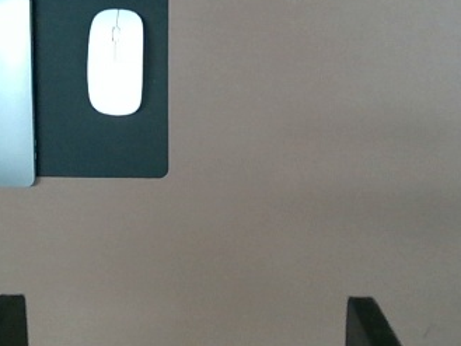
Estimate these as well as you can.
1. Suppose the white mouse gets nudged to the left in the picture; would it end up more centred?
No
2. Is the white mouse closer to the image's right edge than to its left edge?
No
